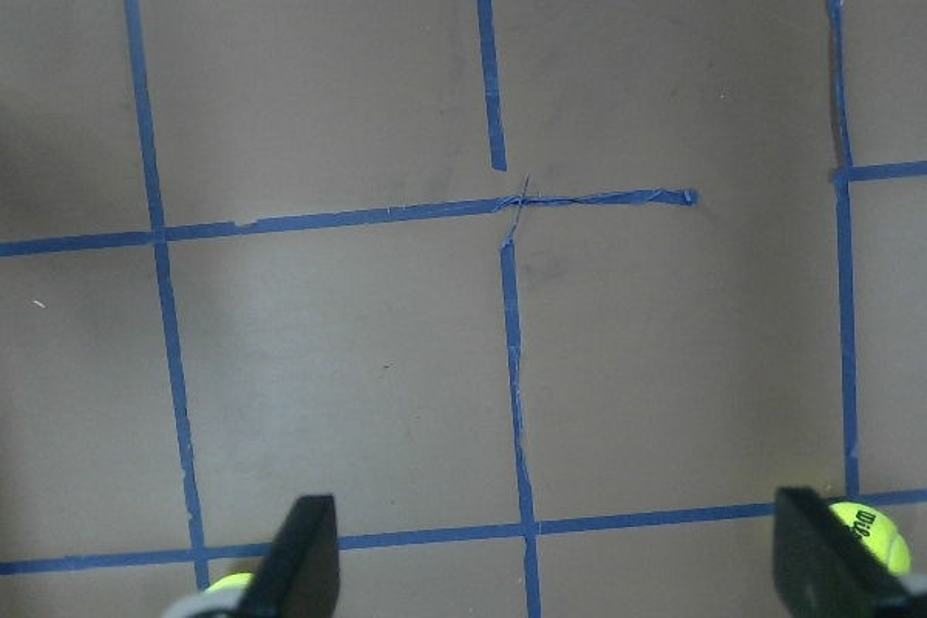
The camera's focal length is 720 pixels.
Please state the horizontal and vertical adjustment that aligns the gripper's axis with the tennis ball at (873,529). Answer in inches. Right by 9.4 inches, down by 6.4 inches.
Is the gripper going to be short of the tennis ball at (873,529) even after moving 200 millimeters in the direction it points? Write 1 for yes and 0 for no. 1
